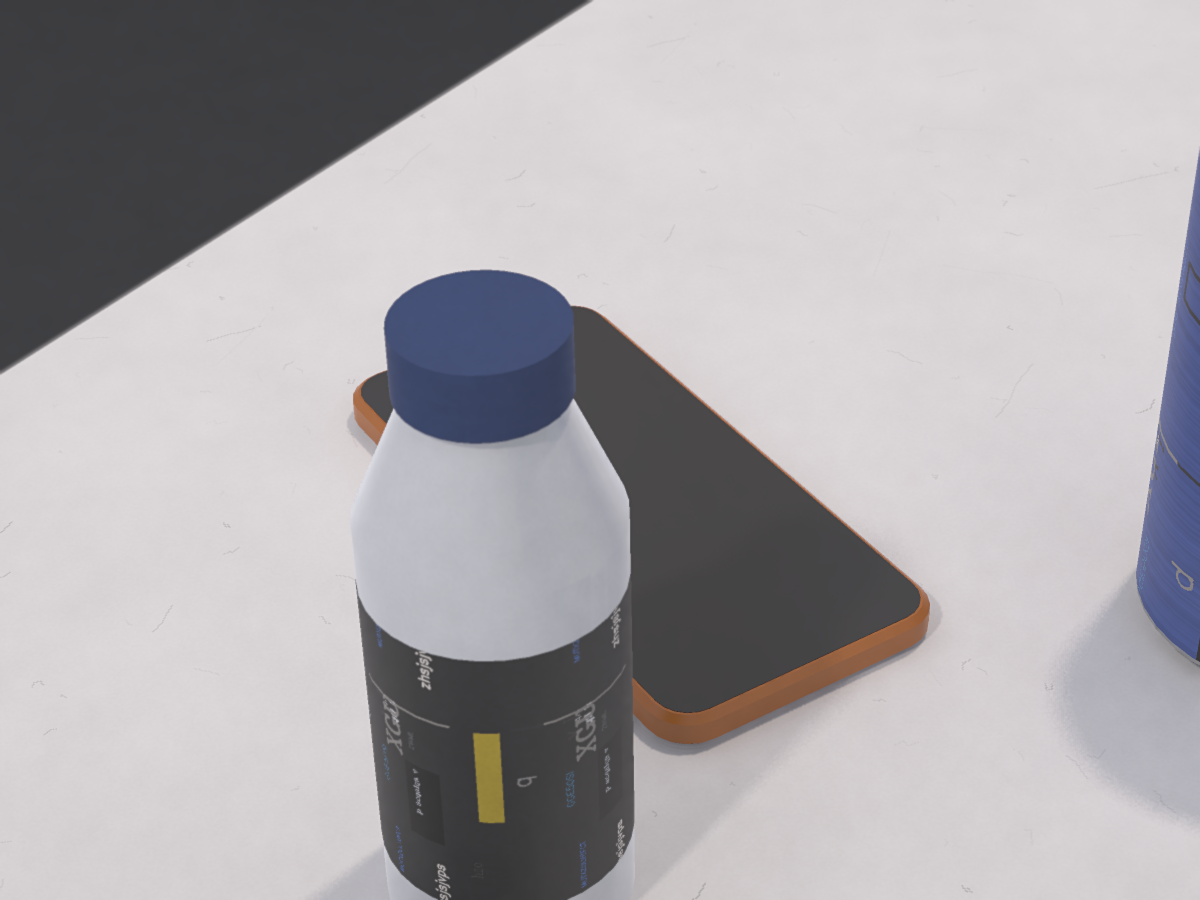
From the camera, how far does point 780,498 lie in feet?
1.75

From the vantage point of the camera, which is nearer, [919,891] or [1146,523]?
[919,891]

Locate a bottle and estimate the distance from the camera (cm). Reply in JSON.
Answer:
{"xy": [495, 606], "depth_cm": 38.5}

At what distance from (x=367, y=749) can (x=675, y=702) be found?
6.2cm

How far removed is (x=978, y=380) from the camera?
22.88 inches

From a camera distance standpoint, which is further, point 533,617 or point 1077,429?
point 1077,429

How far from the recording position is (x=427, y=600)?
0.39 metres

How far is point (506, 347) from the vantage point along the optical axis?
37.4cm

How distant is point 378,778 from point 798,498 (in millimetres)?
140

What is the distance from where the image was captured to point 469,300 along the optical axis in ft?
1.26

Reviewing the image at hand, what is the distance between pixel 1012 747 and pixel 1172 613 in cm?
4.6

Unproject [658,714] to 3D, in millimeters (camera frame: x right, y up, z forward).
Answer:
(12, -53, 480)

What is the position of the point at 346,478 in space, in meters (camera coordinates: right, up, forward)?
(-0.058, -0.007, 0.555)

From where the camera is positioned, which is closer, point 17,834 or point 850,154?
point 17,834

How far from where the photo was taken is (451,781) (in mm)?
410

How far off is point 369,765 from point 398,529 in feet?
0.35

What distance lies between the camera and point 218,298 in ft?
2.02

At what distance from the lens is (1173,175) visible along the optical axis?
656mm
